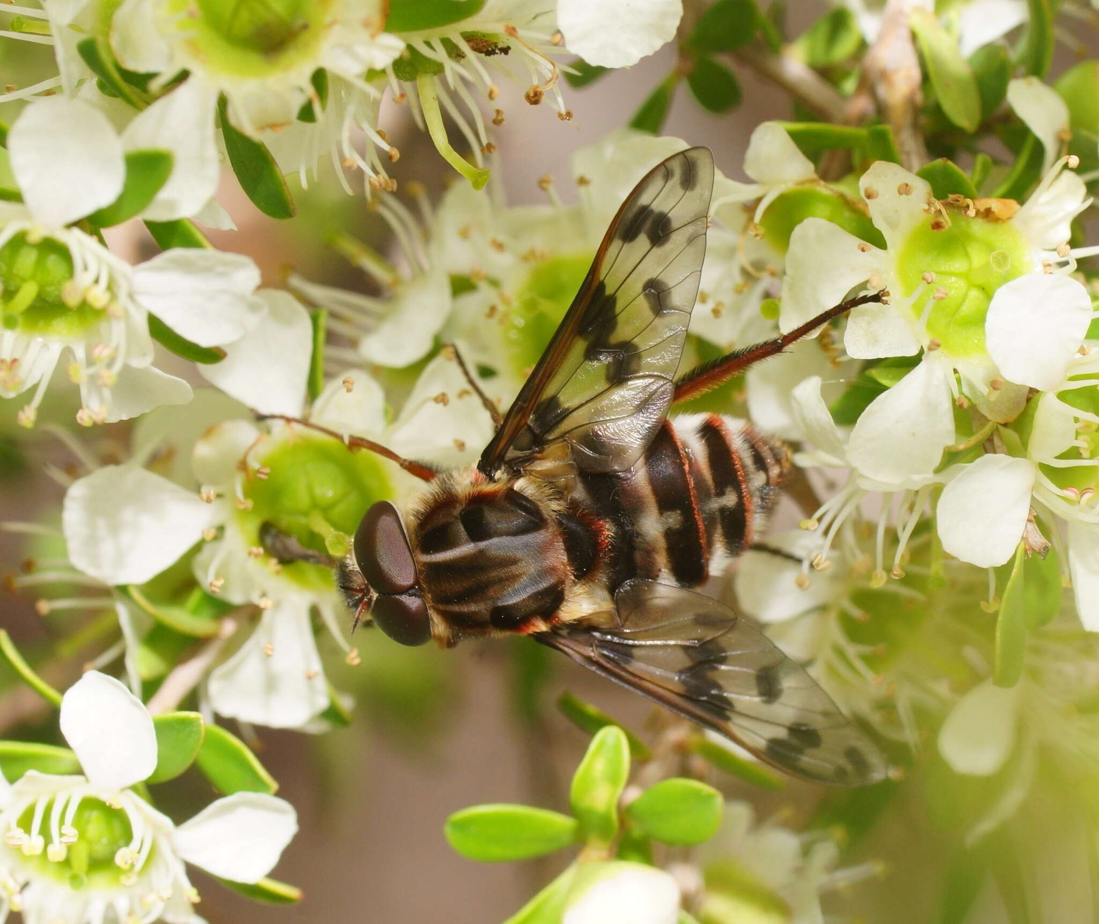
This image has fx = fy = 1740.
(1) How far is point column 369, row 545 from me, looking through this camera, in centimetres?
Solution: about 4.8 centimetres
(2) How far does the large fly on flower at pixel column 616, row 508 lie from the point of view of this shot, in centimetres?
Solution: about 5.0 centimetres
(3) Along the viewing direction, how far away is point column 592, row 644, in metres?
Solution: about 0.050 metres
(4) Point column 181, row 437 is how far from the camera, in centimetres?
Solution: about 5.5 centimetres
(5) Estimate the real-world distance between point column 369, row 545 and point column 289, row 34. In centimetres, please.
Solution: about 1.4 centimetres
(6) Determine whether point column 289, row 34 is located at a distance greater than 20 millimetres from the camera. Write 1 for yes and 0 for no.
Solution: 1
